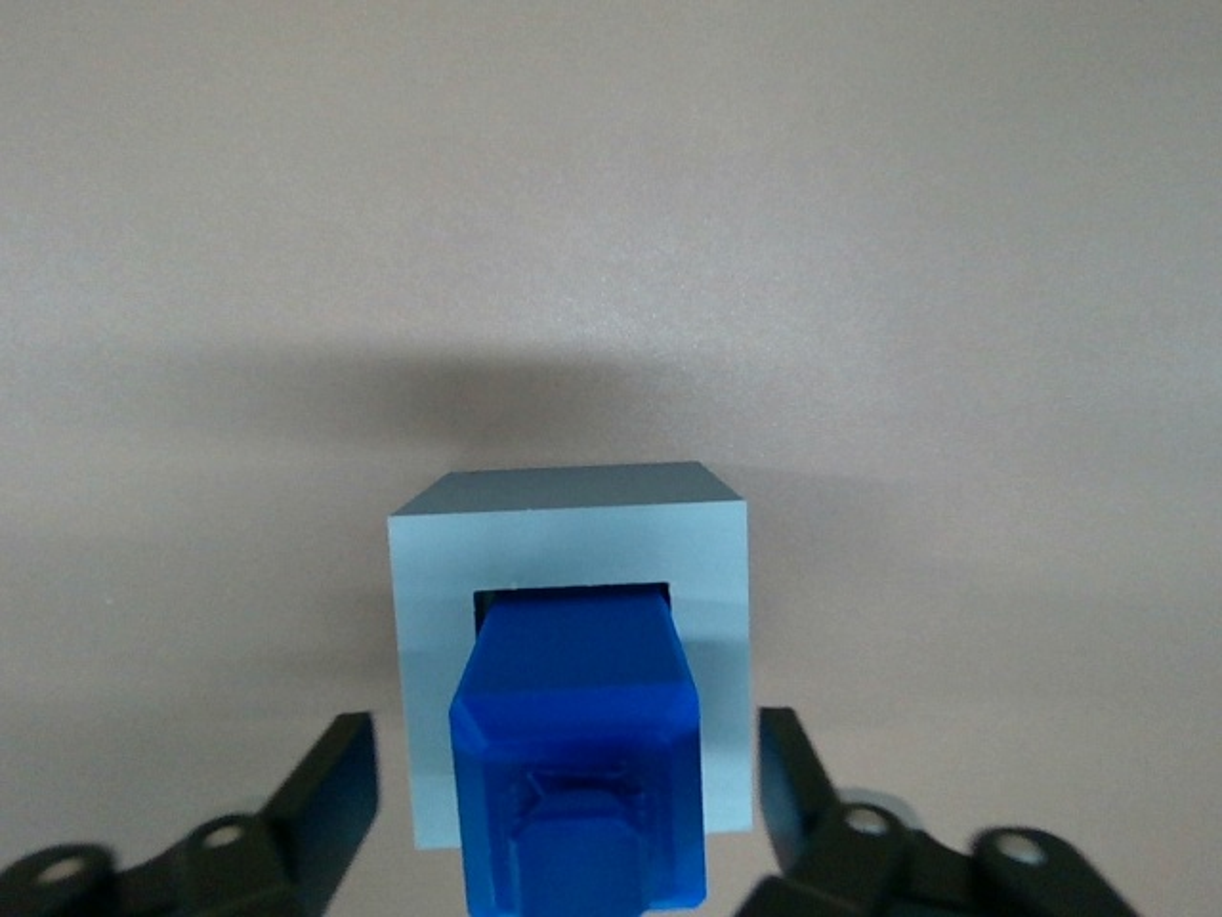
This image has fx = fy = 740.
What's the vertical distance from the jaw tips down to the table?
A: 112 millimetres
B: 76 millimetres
A: 112 millimetres

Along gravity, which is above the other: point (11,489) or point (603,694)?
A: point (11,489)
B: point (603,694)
B: point (603,694)

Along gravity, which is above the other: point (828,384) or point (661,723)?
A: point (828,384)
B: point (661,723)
B: point (661,723)

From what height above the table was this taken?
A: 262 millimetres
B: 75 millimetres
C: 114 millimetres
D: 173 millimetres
A: 262 millimetres

